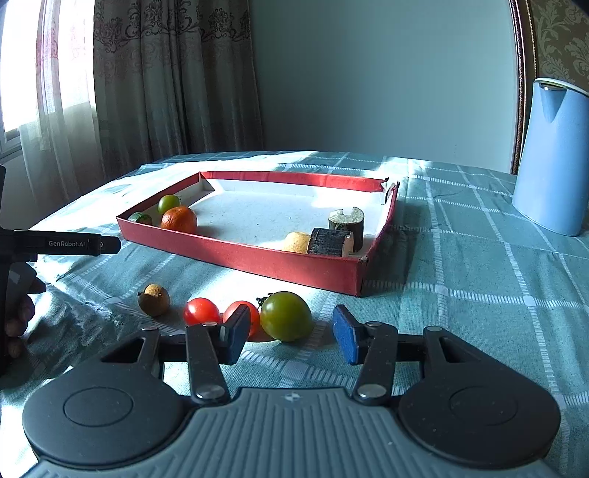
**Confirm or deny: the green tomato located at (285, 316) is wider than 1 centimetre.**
yes

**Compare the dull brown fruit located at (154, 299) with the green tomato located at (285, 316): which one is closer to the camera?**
the green tomato

